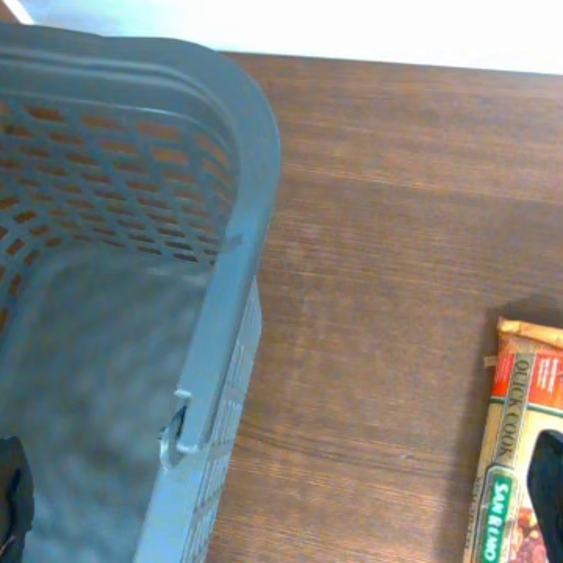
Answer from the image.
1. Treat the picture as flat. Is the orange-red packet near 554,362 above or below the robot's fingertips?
above
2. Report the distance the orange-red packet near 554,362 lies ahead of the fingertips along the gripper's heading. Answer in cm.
26.3
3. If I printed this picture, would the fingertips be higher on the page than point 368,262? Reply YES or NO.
NO
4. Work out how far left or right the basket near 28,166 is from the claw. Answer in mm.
182 to the left
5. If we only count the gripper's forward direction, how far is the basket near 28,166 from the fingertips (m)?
0.289
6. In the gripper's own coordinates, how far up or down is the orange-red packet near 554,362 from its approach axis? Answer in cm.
16.2 down
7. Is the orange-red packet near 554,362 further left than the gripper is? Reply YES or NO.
NO
